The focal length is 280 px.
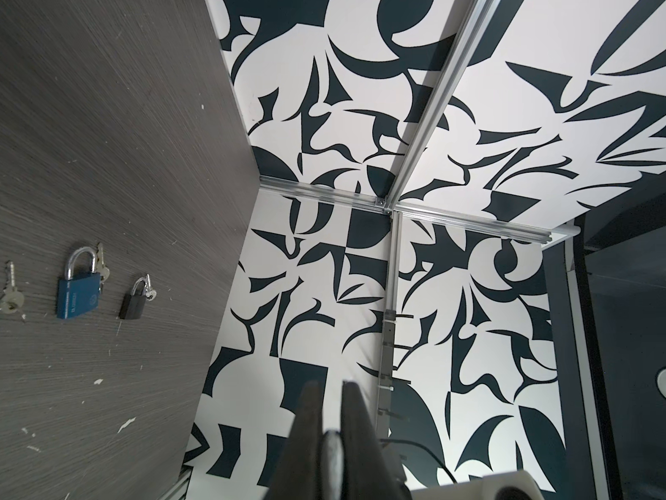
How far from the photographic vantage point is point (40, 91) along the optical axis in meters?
0.21

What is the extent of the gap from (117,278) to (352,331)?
23.47 inches

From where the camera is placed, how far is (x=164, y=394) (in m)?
0.50

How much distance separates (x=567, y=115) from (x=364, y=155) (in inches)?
16.56

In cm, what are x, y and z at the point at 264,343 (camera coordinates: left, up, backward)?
(18.7, -23.9, -78.6)

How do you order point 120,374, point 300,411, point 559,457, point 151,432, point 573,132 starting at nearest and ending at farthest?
point 300,411 → point 120,374 → point 151,432 → point 573,132 → point 559,457

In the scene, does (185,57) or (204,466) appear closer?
(185,57)

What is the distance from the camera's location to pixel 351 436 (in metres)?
0.07

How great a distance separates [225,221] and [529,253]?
915 millimetres

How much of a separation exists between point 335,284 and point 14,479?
668 mm

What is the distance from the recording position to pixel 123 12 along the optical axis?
0.27 m

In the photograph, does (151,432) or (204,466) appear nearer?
(151,432)

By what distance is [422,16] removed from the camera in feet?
1.43

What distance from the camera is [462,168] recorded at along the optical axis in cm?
71.8

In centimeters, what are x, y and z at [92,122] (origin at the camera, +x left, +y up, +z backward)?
(23.2, 11.5, -26.5)

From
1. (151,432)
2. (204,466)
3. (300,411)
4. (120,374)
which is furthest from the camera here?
(204,466)

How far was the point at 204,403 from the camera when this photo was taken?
0.73 metres

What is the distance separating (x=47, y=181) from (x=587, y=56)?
0.71 meters

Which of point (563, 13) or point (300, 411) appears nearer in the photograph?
point (300, 411)

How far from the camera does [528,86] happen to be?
19.59 inches

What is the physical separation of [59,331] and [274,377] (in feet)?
1.83

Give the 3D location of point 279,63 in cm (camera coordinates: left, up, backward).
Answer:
(10.4, 34.1, -53.8)

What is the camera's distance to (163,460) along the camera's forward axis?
0.54 meters
